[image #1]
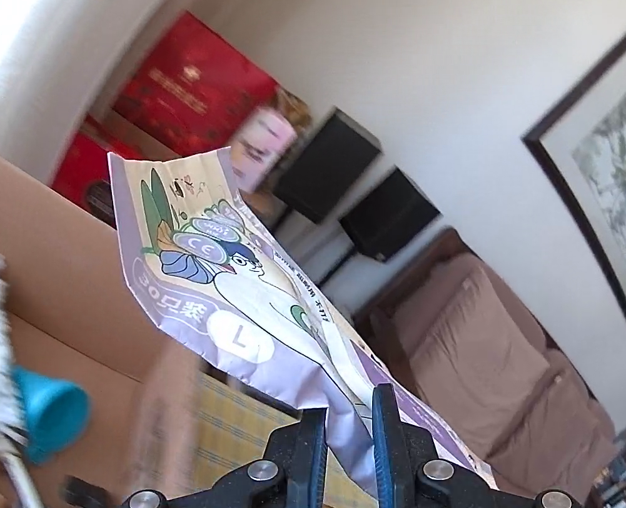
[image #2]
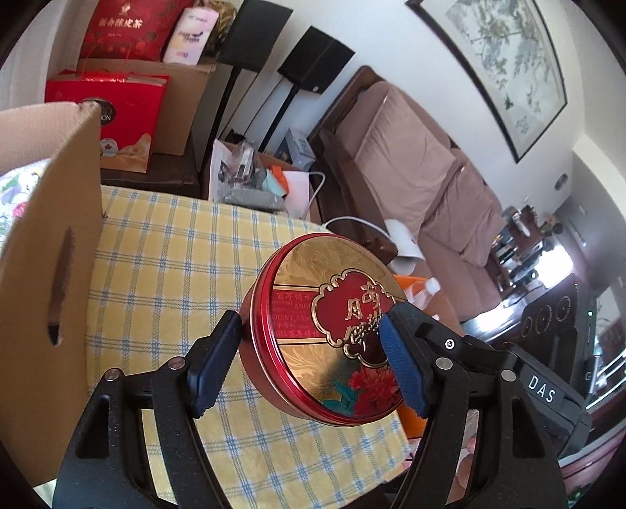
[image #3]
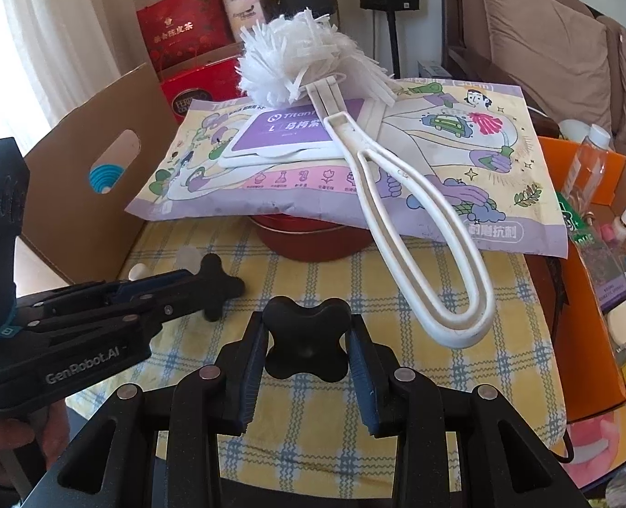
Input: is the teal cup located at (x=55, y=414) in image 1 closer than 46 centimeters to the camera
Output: yes
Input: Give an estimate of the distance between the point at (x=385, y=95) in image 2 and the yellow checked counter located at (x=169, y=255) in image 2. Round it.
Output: Roughly 93 centimeters in a straight line.
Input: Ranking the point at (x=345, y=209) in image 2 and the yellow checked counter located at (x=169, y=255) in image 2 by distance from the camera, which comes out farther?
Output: The point at (x=345, y=209) in image 2 lies farther out.
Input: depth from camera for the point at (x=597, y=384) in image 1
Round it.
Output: The depth is 162 centimeters.
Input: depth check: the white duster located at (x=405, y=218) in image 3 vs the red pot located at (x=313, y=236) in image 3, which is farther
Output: The red pot is farther.
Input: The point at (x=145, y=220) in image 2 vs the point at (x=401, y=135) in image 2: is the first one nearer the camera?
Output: yes
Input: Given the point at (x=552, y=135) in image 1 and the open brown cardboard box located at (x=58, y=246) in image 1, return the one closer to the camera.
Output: Should be the open brown cardboard box located at (x=58, y=246) in image 1.
